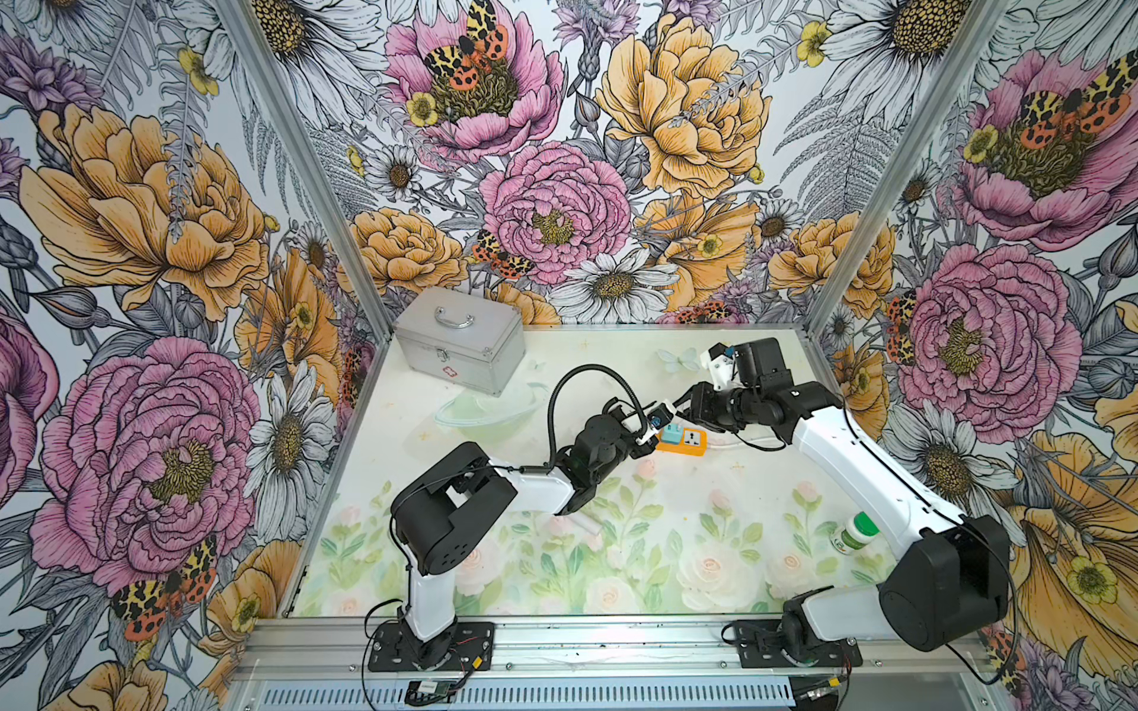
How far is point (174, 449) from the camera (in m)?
0.623
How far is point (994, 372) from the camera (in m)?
0.732
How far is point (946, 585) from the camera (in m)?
0.414
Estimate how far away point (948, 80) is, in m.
0.788
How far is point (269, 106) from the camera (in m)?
0.811
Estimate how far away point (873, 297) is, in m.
1.031
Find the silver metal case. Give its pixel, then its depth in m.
(478, 345), 0.993 m
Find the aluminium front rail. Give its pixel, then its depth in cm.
(550, 665), 74.2 cm
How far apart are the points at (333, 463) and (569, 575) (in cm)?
60.5
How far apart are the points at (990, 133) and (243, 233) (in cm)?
124.4
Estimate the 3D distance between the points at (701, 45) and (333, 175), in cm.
76.2
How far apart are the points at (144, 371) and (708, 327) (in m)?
1.165
